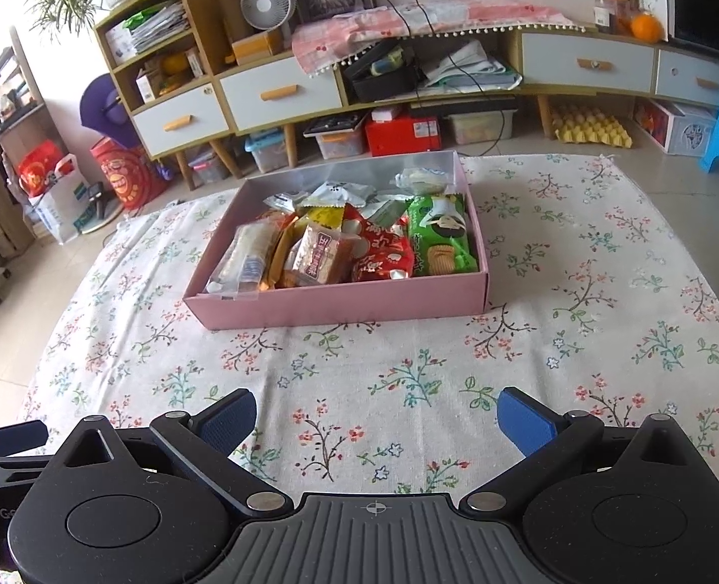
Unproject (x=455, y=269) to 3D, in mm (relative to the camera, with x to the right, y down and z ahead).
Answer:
(72, -18, 279)

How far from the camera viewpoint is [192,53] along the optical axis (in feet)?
3.39

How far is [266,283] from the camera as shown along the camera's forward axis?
11.87 inches

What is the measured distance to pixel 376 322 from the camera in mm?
301

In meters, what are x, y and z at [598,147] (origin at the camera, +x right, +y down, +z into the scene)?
(0.772, -0.480, 0.984)

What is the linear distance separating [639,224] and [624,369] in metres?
0.18

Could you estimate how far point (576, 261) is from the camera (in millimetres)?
297

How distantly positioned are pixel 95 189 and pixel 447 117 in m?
1.53

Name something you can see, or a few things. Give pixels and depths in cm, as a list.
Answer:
- red packet (384, 254): 29.5 cm
- green biscuit packet (439, 240): 29.0 cm

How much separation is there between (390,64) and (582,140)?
2.200 feet

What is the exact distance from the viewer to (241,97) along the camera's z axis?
1.04m

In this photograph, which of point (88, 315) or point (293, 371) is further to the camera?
point (88, 315)

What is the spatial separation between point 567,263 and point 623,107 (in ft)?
4.45

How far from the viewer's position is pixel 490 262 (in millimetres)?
320

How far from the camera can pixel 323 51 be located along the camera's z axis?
2.991 ft

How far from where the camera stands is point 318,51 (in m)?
0.91

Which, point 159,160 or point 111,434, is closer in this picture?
point 111,434

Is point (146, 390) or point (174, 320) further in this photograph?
point (174, 320)
